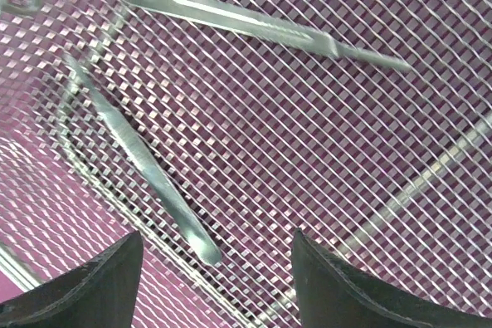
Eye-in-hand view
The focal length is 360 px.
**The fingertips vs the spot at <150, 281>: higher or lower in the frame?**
Higher.

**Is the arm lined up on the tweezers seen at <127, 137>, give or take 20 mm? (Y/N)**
N.

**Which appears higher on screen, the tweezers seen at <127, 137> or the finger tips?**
The tweezers seen at <127, 137>.

